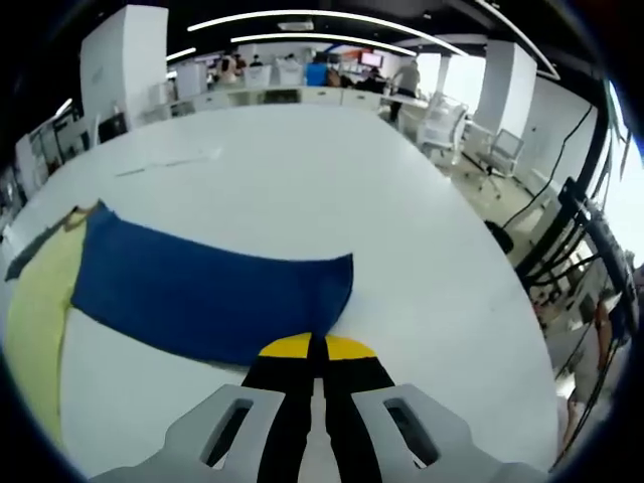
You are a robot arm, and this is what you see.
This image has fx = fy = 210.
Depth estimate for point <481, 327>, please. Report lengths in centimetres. 13.9 centimetres
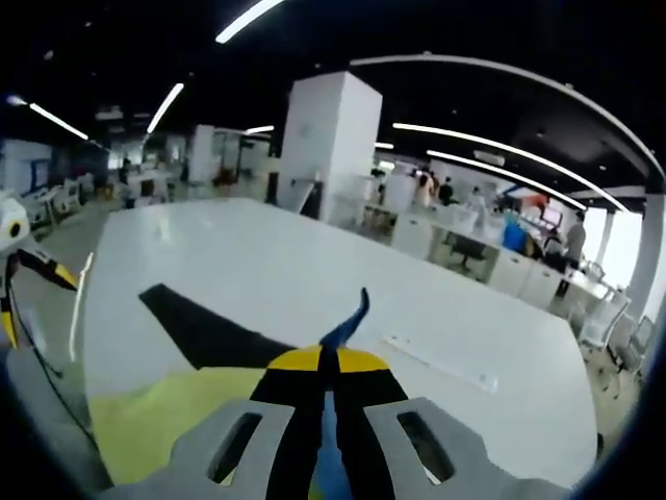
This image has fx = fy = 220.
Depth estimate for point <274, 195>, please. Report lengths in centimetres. 351.6 centimetres
